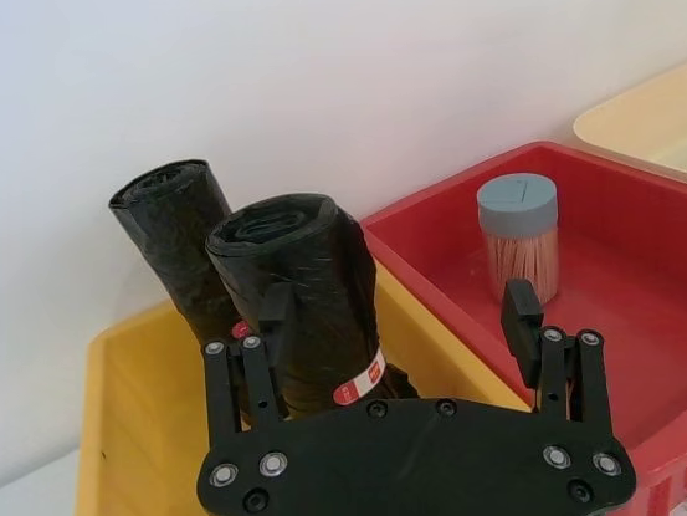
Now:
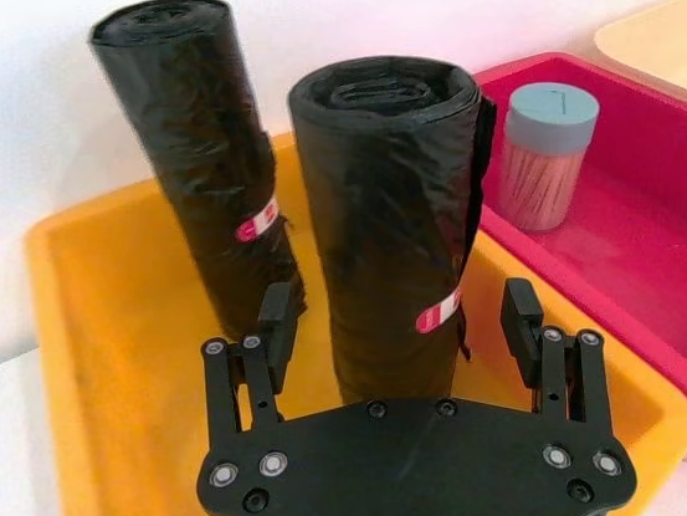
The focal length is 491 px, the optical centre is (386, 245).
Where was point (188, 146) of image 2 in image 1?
[179, 269]
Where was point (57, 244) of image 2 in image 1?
[111, 351]
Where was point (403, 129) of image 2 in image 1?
[269, 252]
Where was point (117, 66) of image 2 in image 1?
[125, 220]
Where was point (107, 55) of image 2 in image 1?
[118, 214]
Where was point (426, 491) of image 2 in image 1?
on the gripper
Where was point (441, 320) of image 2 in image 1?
[360, 394]
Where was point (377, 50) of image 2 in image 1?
[361, 167]
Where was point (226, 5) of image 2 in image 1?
[206, 164]
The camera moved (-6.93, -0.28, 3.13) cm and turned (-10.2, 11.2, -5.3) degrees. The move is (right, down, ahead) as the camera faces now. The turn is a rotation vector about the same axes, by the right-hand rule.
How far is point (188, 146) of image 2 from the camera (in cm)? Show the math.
Same point in image 1: (179, 269)
Lens distortion: small
With the camera's turn undone = (179, 269) rotated by (10.2, -11.2, 5.3) degrees = (53, 152)
Shift in x = 53 - 188 = -135 px
Pixels from centre = 53 - 386 = -333 px
Depth = (focal length × move right - pixels from centre × move ahead) / shift = (491 × (-6.93) - (-333) × 3.13) / (-135) = (-3402.63 - (-1042.29)) / (-135) = -2360.34 / (-135) = 17.5 cm
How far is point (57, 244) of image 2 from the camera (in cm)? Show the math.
Same point in image 1: (111, 351)
Lens distortion: small
With the camera's turn undone = (111, 351) rotated by (10.2, -11.2, 5.3) degrees = (-31, 237)
Shift in x = -31 - 57 = -88 px
Pixels from centre = -31 - 386 = -417 px
Depth = (focal length × move right - pixels from centre × move ahead) / shift = (491 × (-6.93) - (-417) × 3.13) / (-88) = (-3402.63 - (-1305.21)) / (-88) = -2097.42 / (-88) = 23.8 cm
